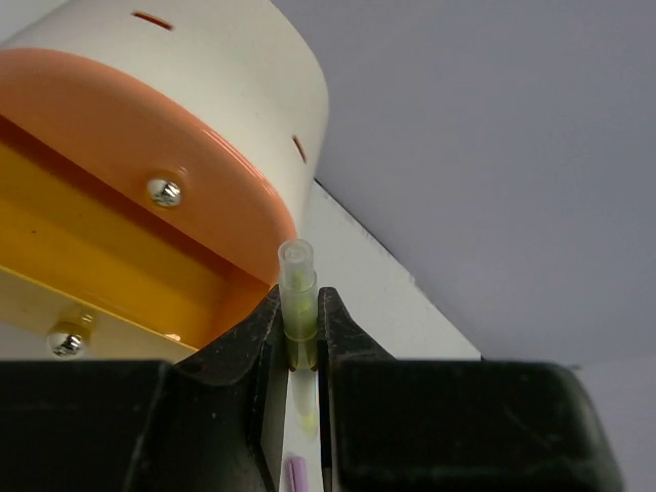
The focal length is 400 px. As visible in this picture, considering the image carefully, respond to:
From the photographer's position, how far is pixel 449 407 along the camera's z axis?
32 mm

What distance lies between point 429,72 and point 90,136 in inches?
17.82

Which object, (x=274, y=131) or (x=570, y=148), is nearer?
(x=274, y=131)

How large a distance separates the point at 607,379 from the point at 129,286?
95.1 cm

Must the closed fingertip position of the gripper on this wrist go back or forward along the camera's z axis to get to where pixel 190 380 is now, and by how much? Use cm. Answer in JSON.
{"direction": "back", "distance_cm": 10.8}

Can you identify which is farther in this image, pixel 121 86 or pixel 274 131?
pixel 274 131

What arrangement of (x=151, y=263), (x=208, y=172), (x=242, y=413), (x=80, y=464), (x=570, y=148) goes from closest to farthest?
1. (x=80, y=464)
2. (x=242, y=413)
3. (x=208, y=172)
4. (x=151, y=263)
5. (x=570, y=148)

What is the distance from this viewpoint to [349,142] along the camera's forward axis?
2.120ft

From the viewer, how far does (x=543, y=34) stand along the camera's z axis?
1.536 feet

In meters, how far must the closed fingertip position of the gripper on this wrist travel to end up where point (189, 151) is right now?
0.118

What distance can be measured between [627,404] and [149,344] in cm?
92.8

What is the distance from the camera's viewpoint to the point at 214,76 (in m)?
0.232

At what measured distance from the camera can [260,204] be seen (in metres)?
0.239

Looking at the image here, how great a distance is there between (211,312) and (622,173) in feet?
1.927

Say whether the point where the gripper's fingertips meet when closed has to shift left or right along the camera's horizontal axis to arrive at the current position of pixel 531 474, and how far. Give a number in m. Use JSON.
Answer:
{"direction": "right", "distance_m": 0.021}

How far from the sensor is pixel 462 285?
814 millimetres

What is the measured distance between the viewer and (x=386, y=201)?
2.336 ft

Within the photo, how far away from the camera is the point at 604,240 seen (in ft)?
2.134

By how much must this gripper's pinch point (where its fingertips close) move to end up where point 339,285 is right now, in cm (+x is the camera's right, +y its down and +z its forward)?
(3.6, 3.9, 48.6)

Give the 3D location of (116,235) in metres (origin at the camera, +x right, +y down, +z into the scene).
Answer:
(-0.159, -0.011, 0.313)

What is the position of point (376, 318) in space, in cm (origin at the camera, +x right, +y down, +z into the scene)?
(9.4, 11.4, 67.3)

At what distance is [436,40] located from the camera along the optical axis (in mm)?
504

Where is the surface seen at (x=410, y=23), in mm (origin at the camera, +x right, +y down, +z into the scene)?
(113, -283, 498)

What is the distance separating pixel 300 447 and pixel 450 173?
454mm

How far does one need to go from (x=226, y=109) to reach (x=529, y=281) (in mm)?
711

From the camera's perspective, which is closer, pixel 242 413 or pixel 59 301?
pixel 242 413

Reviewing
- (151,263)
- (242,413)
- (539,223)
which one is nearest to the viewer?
(242,413)
